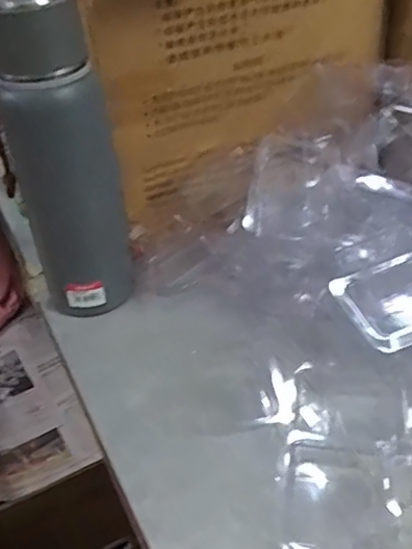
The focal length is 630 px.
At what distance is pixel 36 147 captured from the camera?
506mm

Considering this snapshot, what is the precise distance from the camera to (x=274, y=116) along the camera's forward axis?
632mm

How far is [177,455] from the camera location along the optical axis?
45.7cm

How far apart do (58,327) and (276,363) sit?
198 millimetres

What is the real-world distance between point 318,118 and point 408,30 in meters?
0.112

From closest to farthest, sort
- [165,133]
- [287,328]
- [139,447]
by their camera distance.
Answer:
[139,447] < [287,328] < [165,133]

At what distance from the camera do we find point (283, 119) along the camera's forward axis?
63.8 centimetres

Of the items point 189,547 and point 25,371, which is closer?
point 189,547

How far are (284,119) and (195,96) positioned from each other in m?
0.104

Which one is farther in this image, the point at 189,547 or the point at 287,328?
the point at 287,328

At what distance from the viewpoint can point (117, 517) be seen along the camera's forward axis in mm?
981

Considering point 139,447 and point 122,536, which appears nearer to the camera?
point 139,447

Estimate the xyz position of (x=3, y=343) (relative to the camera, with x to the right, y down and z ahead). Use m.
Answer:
(-0.353, 0.121, 1.080)

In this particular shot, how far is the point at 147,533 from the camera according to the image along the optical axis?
15.99 inches

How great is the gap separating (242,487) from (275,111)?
36.9 cm

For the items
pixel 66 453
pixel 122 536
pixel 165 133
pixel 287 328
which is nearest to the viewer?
pixel 287 328

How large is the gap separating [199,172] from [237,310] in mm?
167

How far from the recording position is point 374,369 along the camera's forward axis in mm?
492

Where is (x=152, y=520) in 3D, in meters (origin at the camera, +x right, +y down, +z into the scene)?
(-0.036, 0.164, 0.415)

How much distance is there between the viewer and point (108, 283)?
58.1 cm

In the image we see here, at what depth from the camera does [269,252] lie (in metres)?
0.537

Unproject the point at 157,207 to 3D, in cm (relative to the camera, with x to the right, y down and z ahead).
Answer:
(-4.9, -6.8, 63.8)

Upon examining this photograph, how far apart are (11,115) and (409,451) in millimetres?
385
